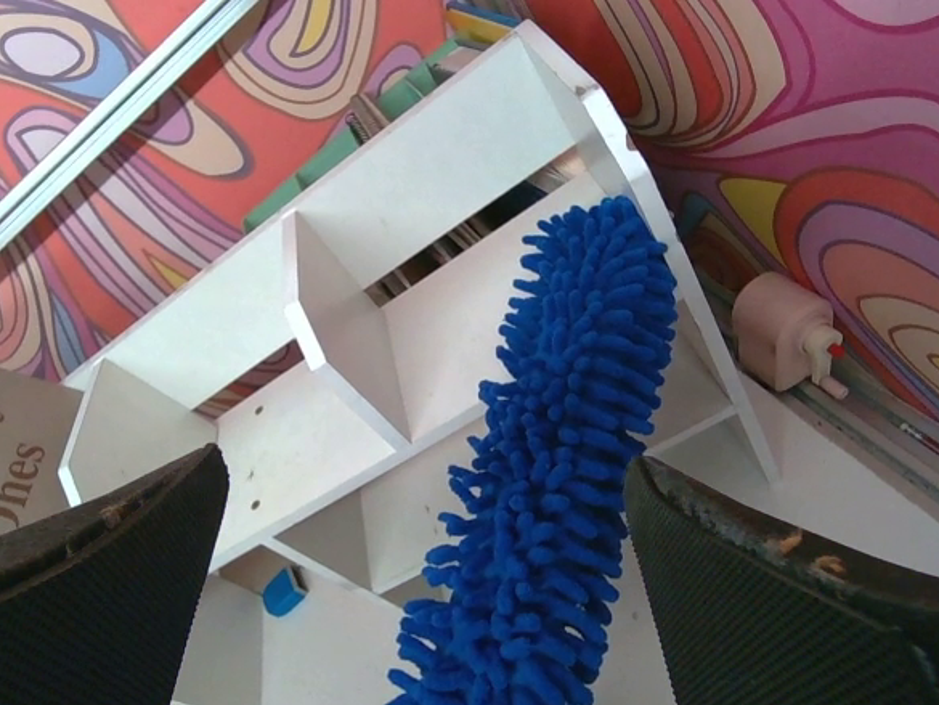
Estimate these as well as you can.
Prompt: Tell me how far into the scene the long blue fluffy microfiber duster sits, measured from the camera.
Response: 9.8 in

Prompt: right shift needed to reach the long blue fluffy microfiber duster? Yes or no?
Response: Yes

